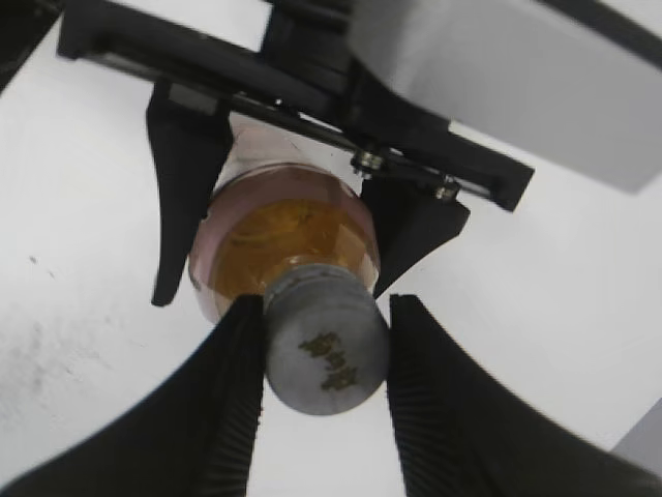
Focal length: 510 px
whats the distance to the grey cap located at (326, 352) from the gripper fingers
about 1.6 cm

